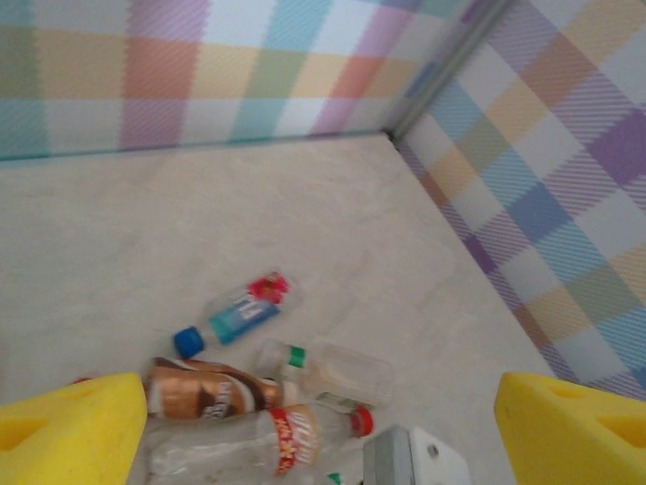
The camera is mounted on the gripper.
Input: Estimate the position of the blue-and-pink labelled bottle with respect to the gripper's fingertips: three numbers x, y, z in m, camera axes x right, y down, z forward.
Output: -0.053, 0.024, 0.380
